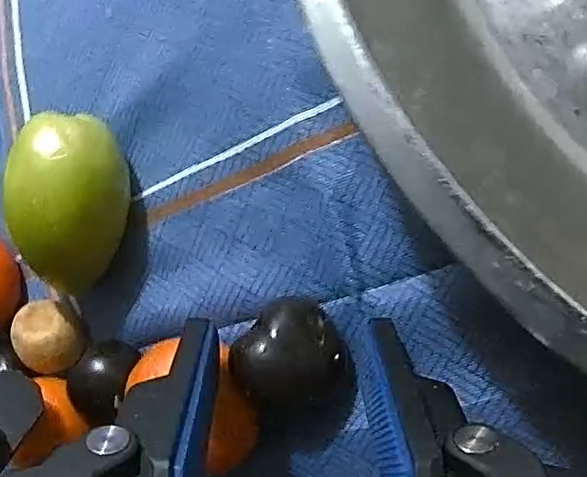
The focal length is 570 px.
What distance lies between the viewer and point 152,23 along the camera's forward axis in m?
0.154

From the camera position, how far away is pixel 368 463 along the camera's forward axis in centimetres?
13.2

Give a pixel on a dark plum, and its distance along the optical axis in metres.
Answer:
[298, 358], 0.125 metres

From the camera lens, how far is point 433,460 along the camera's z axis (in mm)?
78

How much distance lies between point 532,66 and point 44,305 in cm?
15.5

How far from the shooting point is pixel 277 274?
14.0cm

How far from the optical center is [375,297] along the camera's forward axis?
12.9 cm

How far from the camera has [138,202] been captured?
161mm

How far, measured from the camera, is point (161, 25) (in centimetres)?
15.2

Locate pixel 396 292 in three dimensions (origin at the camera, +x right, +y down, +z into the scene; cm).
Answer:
(2.3, 1.2, 12.7)

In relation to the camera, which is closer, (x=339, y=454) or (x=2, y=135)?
(x=339, y=454)

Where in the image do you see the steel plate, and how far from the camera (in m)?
(361, 73), 0.094 m

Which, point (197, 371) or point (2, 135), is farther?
point (2, 135)

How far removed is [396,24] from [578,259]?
0.054 meters

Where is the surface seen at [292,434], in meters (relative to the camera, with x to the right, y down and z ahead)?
(0.000, 0.052, 0.141)

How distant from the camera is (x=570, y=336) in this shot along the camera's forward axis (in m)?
0.081

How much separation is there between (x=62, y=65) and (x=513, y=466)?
0.575 feet

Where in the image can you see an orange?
(227, 417)

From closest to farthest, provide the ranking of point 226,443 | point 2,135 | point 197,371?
point 197,371 < point 226,443 < point 2,135
